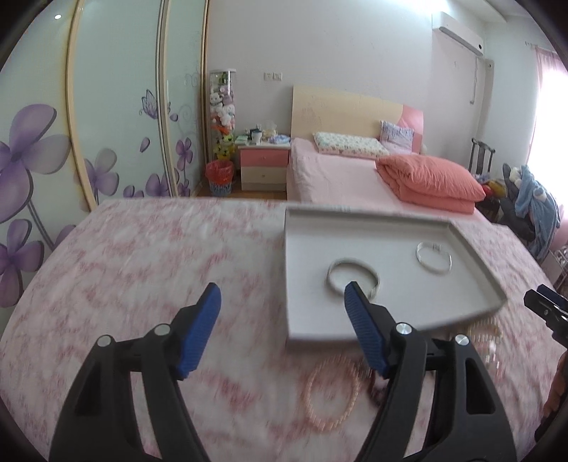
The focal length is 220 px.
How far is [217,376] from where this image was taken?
154 millimetres

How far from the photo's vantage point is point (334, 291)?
24.0cm

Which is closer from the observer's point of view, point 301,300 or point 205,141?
point 301,300

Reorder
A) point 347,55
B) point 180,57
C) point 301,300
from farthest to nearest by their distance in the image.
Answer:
1. point 347,55
2. point 180,57
3. point 301,300

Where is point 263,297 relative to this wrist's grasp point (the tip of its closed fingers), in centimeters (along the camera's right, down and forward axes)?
(-2.1, 3.7, 10.2)

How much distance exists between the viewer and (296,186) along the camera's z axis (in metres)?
1.333

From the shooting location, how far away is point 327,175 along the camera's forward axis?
1.326 metres

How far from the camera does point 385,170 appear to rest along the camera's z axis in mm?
1370

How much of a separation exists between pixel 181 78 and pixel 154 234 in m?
1.622

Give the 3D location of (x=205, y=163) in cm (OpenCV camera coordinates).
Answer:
(-81.7, -72.2, 212.1)

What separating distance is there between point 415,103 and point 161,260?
8.733 feet

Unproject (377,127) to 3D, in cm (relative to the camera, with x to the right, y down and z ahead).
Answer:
(97.3, -107.8, 191.0)

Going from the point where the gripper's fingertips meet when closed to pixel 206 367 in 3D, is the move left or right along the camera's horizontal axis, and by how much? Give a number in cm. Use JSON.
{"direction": "left", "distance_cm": 6.9}

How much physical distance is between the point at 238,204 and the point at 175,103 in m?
1.424

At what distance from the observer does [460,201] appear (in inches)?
41.09

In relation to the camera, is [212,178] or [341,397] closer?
[341,397]

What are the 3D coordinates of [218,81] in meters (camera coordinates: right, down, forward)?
(-0.587, -1.365, 1.571)

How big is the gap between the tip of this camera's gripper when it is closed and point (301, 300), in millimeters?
108

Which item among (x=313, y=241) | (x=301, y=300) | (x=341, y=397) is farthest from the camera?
(x=313, y=241)

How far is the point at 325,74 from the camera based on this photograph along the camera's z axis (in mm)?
1687

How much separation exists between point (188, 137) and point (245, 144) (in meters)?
0.515

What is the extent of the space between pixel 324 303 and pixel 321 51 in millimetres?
2255

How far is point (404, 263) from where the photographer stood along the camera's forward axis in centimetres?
28.1

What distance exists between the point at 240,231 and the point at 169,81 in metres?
1.469

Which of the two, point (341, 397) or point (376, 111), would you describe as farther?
point (376, 111)

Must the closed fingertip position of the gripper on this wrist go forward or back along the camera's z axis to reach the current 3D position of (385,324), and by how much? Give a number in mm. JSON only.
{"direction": "back", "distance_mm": 58}

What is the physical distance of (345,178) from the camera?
4.317ft
